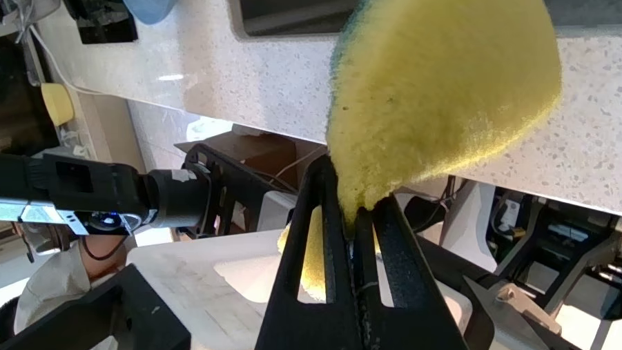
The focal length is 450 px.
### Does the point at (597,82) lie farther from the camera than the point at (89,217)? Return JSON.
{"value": false}

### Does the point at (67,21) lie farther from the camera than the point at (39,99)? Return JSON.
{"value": false}

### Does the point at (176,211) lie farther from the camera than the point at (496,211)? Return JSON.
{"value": false}

